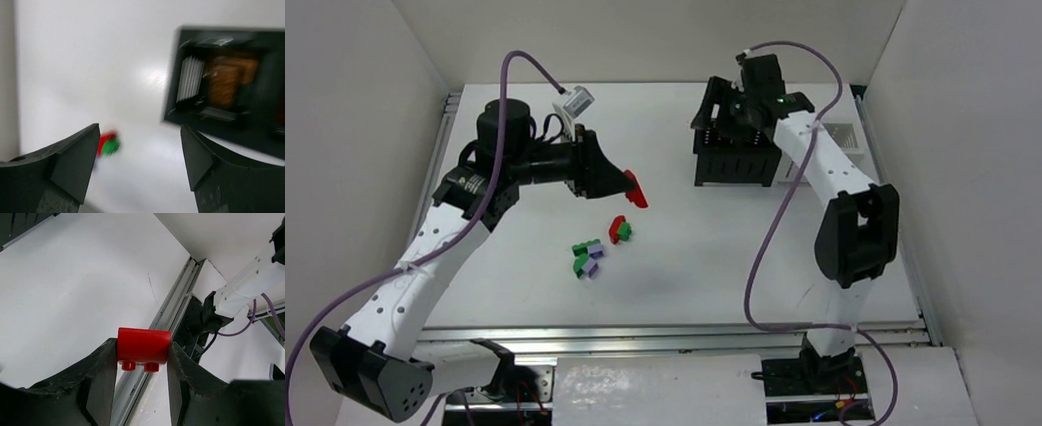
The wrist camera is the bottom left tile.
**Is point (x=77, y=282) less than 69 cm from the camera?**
Yes.

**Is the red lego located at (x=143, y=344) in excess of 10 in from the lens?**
No.

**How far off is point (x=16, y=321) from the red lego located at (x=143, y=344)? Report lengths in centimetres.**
35.7 cm.

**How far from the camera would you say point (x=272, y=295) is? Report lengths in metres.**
0.795 m.

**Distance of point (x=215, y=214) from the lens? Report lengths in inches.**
26.9 in.

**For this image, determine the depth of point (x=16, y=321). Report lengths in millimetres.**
412 mm.

